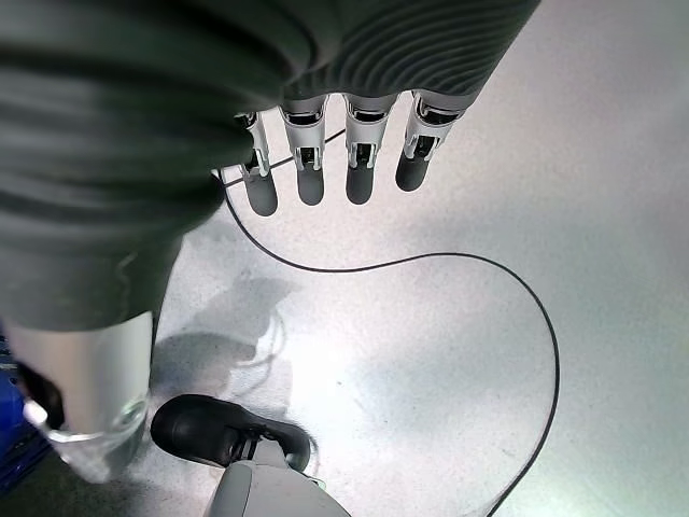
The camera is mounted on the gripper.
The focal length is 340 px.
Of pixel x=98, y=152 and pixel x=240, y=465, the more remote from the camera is pixel x=240, y=465.
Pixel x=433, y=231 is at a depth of 58.3 cm.
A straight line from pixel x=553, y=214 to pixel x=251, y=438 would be 62.2 cm long.
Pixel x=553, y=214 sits 61.7 cm from the camera.
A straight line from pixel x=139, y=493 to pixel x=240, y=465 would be 29.1 cm long.
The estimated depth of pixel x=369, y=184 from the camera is 18.1 cm.
